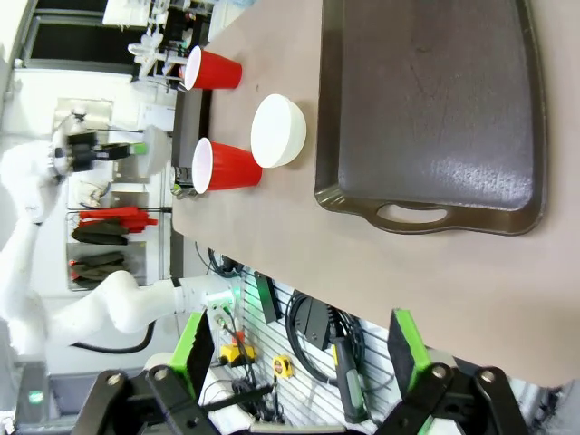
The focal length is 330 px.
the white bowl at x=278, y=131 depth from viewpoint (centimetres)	46.6
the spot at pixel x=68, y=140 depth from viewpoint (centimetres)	56.5
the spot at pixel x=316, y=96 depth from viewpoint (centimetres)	46.2
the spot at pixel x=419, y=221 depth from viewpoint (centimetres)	32.6
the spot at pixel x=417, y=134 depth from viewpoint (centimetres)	32.4
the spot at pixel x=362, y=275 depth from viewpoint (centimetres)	40.0
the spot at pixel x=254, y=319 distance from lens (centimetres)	94.1
